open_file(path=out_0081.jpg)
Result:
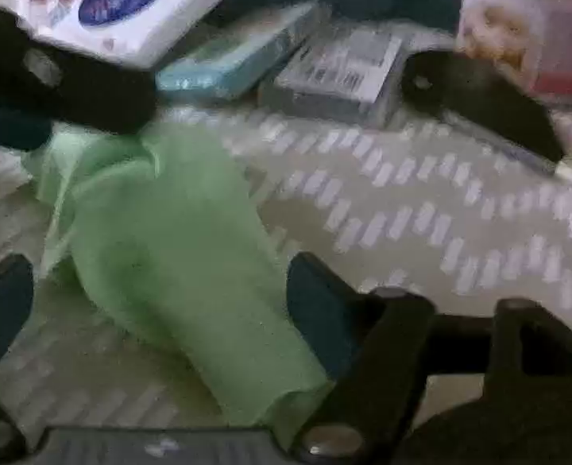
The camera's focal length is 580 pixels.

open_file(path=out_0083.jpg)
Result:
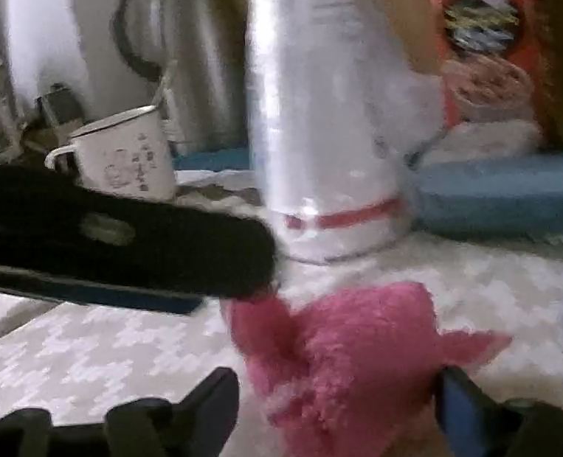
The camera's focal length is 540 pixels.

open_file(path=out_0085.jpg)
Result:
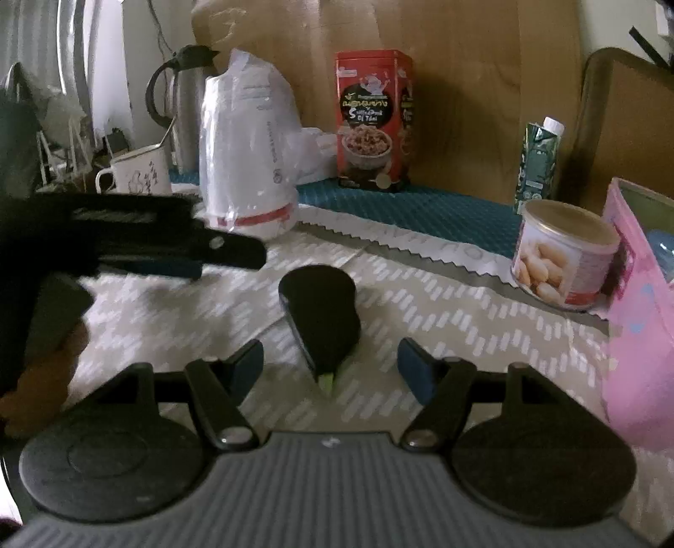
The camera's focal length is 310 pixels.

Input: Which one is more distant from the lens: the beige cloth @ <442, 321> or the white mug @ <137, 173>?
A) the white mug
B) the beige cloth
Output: A
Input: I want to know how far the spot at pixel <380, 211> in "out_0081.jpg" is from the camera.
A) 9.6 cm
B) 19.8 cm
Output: B
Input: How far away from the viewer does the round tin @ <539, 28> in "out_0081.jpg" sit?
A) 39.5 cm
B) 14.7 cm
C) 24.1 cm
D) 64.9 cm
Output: C
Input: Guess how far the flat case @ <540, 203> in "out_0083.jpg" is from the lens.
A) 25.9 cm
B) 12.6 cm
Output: A
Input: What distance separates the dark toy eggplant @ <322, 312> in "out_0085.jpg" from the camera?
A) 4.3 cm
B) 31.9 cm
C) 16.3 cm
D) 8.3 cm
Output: C
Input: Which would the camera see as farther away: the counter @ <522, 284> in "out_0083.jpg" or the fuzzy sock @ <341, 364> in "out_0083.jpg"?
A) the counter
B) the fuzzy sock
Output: A
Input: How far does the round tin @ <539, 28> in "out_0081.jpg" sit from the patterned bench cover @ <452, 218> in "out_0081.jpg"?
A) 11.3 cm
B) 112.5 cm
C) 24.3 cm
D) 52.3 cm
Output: A
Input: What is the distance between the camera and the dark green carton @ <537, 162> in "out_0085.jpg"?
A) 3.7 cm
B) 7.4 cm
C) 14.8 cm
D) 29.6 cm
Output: D
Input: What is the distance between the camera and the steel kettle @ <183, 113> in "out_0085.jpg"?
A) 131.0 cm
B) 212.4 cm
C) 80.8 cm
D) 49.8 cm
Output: D
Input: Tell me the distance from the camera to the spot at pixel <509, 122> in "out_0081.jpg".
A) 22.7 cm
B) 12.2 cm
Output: A
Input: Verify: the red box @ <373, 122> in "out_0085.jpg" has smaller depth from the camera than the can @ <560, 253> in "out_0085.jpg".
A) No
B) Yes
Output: A
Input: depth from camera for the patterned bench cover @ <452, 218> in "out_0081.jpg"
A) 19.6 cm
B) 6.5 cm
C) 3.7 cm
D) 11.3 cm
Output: A
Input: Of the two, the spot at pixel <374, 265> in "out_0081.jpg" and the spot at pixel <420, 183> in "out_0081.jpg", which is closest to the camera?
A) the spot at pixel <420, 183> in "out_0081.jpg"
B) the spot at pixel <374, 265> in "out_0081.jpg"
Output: B
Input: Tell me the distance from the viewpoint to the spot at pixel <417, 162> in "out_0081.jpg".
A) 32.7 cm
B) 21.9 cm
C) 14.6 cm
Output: B
